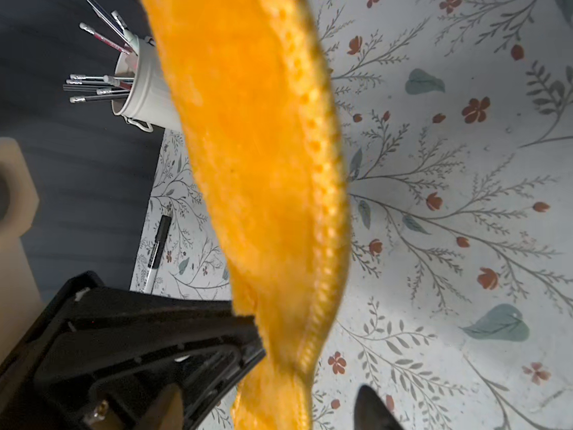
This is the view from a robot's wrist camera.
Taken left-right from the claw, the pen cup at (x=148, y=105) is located 15 cm left.
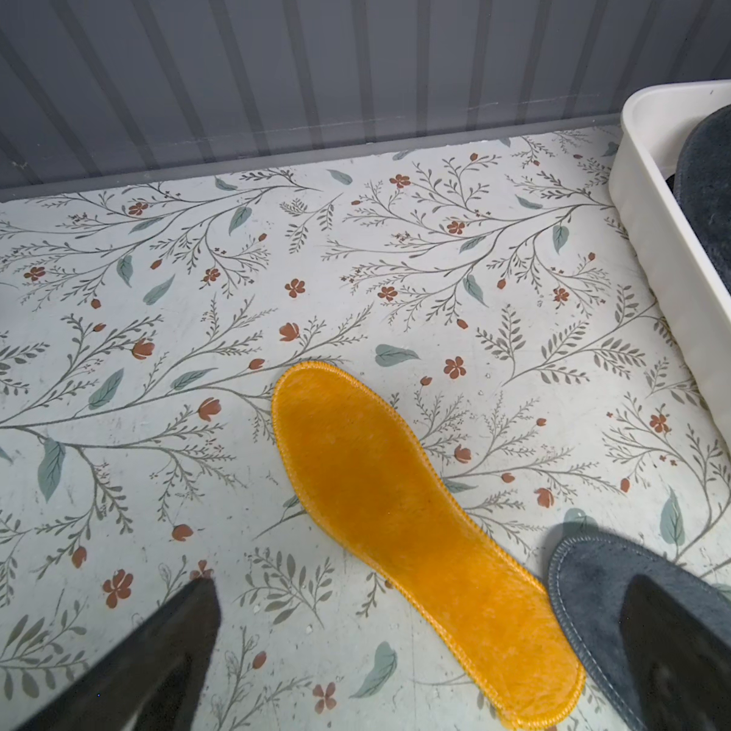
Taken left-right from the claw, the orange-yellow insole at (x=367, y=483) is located 3 cm left.
